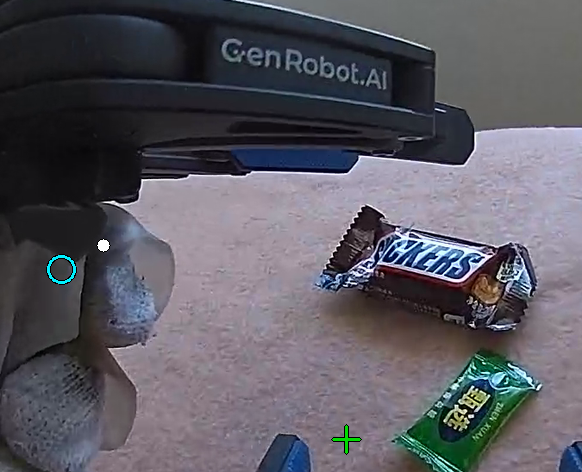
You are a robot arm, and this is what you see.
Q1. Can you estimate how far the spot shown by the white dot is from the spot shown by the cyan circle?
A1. 1.2cm.

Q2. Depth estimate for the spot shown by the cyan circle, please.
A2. 10.5cm.

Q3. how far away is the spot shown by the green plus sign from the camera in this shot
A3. 16.2cm.

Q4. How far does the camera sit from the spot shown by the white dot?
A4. 11.3cm.

